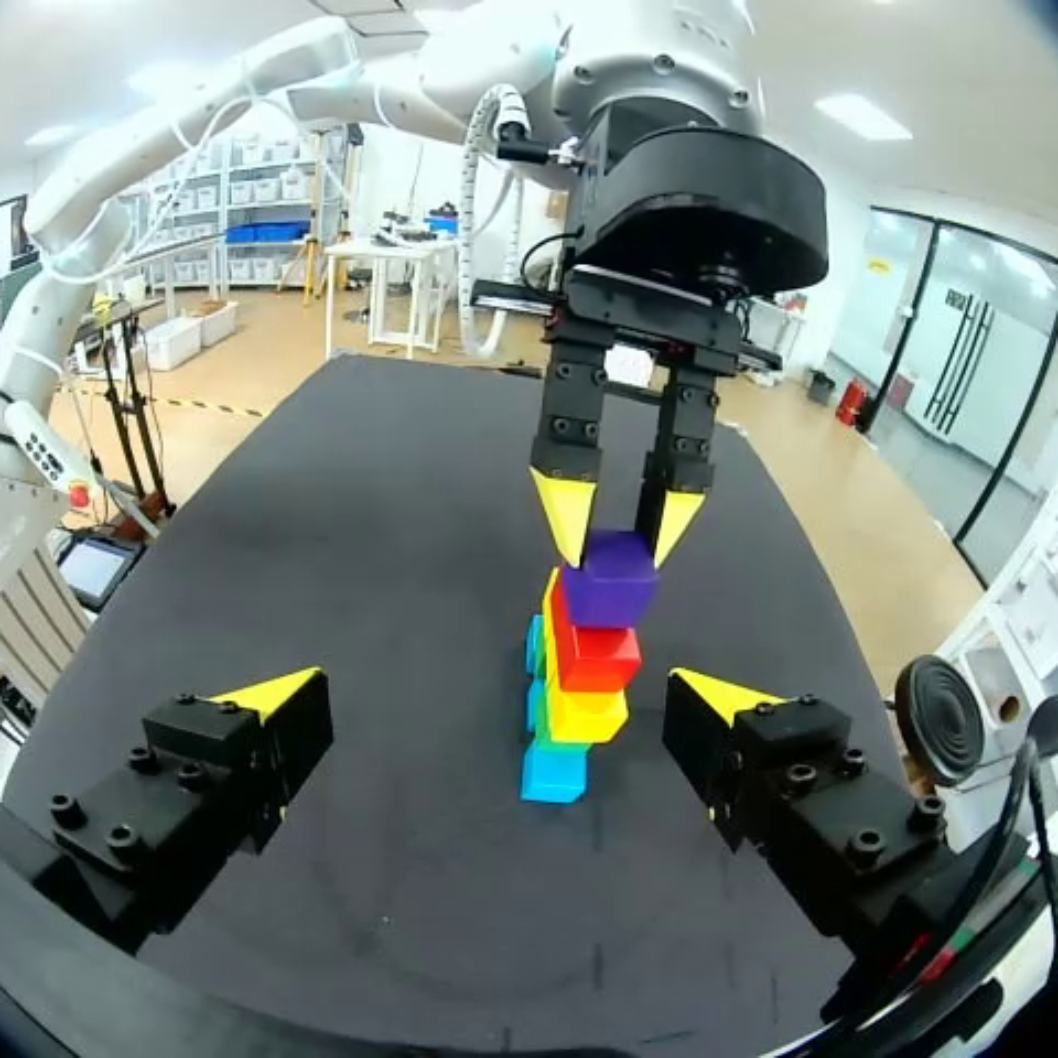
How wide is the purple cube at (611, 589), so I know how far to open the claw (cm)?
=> Approx. 3.8cm.
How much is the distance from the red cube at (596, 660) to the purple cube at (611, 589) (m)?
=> Approx. 0.032m.
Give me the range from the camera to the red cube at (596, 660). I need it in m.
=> Approx. 0.186m.
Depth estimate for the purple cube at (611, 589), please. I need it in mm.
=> Approx. 180mm.
